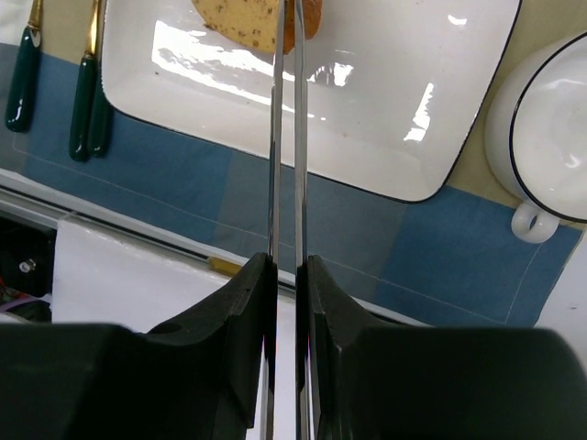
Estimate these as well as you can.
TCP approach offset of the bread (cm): 15.5
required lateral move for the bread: left
